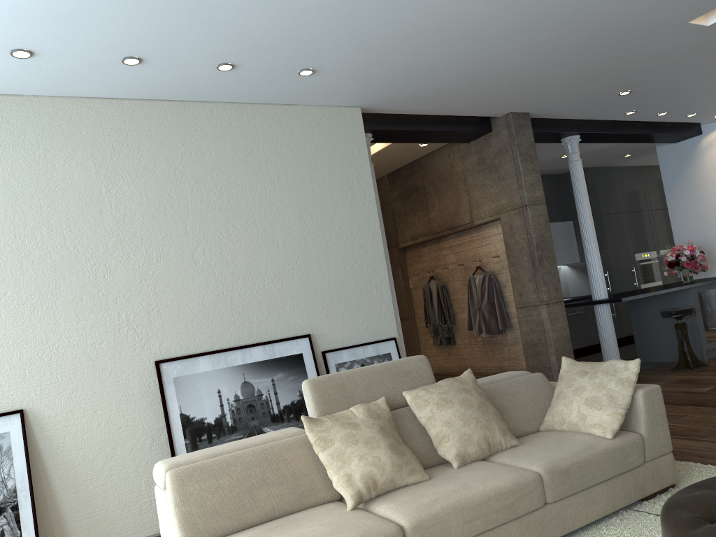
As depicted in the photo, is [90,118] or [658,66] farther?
[658,66]

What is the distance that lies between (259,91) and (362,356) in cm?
221

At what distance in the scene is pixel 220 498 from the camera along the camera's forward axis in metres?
2.72

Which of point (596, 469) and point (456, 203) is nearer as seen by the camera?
point (596, 469)

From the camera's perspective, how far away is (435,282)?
7754 mm

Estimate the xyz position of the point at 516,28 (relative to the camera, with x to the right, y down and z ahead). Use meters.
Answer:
(1.09, -1.65, 4.27)

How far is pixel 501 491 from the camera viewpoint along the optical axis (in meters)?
2.78

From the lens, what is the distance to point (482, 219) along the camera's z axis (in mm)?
6800

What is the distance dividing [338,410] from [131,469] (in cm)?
174

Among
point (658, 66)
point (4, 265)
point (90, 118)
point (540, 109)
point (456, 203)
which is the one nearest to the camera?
point (4, 265)

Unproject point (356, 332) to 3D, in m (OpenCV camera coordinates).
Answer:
(-0.01, 0.52, 5.06)

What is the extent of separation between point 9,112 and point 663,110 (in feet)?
22.1

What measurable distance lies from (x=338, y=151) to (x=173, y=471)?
3170 millimetres

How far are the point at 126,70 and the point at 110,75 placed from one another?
0.13 metres

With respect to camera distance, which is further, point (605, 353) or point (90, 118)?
point (605, 353)

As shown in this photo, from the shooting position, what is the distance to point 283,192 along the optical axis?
16.1ft

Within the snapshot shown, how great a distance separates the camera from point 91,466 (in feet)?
13.0

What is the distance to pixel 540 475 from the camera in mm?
2935

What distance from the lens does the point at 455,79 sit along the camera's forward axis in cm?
508

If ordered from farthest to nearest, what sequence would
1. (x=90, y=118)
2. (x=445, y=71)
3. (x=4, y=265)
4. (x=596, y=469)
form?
(x=445, y=71) → (x=90, y=118) → (x=4, y=265) → (x=596, y=469)

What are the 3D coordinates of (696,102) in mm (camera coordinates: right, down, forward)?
(3891, -1907, 7121)

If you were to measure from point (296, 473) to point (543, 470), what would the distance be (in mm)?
1174

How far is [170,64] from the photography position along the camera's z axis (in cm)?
397
